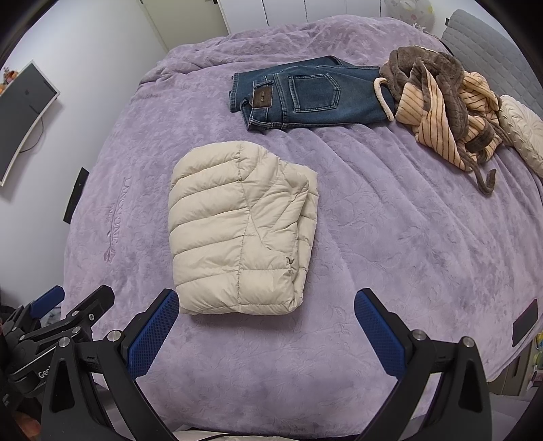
Q1. Along the viewing direction, how far away is the cream puffer jacket at pixel (242, 221)?
A1. 28.3 centimetres

Q2. Along the viewing direction, how far away is the blue jeans at pixel (297, 95)?
A2. 38.1 centimetres

Q3. Any idea how far the blue jeans at pixel (297, 95) is from the cream puffer jacket at pixel (242, 221)?
A3. 31.3 centimetres

Q4. Quick check: the cream puffer jacket at pixel (242, 221) wider than 37 centimetres? (Y/N)
A4. N

